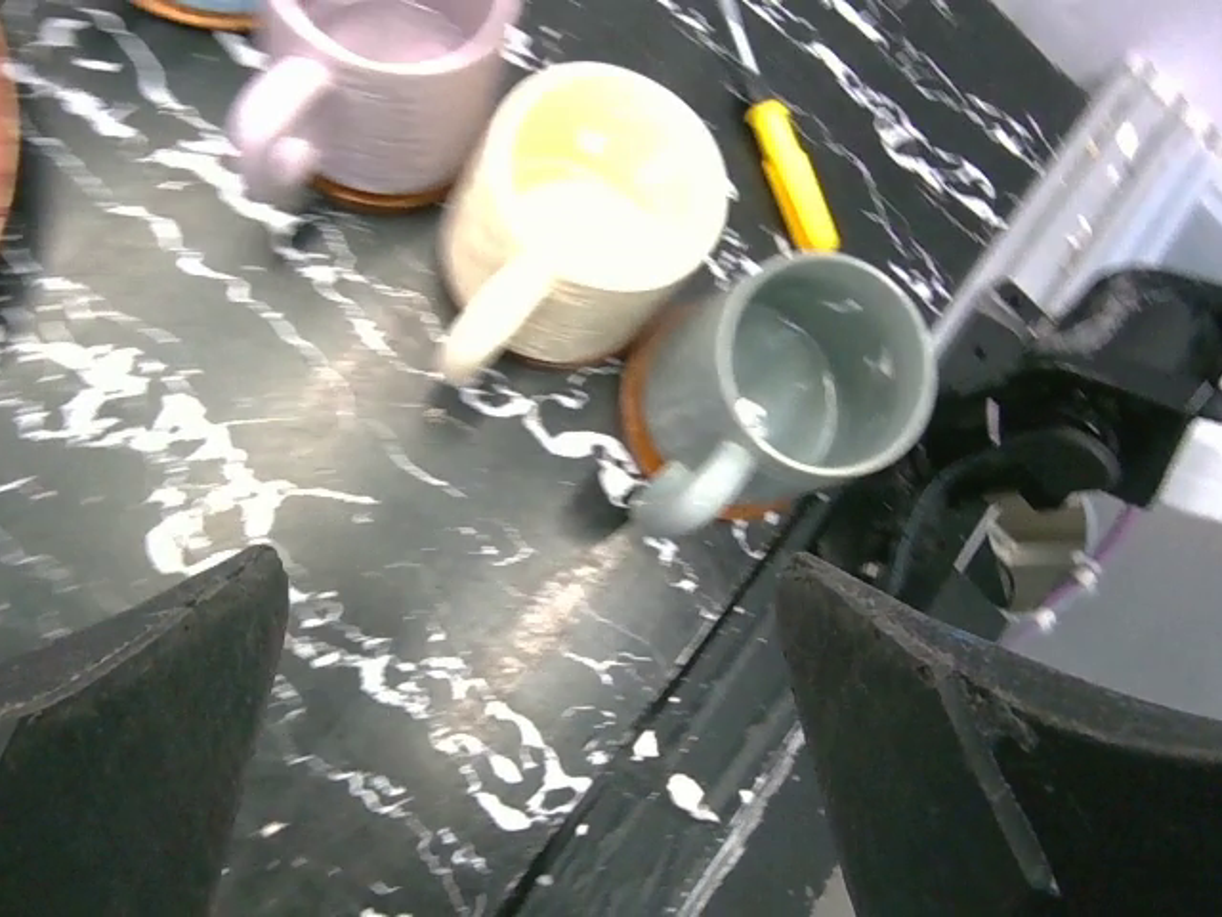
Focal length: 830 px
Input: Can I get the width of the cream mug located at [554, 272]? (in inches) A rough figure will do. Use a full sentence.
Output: Side to side, the width of the cream mug located at [554, 272] is about 5 in.
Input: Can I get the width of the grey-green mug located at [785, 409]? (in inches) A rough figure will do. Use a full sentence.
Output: Side to side, the width of the grey-green mug located at [785, 409] is about 3 in.
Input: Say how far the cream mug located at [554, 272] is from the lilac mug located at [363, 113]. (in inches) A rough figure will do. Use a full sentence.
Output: A string stretched from the cream mug located at [554, 272] to the lilac mug located at [363, 113] would measure 4 in.
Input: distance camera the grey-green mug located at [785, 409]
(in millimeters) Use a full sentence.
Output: The range from the camera to the grey-green mug located at [785, 409] is 390 mm.
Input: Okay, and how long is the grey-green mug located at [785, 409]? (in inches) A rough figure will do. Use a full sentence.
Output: Measured end to end, the grey-green mug located at [785, 409] is approximately 5 in.
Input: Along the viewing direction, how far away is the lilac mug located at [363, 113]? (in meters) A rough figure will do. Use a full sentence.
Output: From the lens, the lilac mug located at [363, 113] is about 0.31 m away.
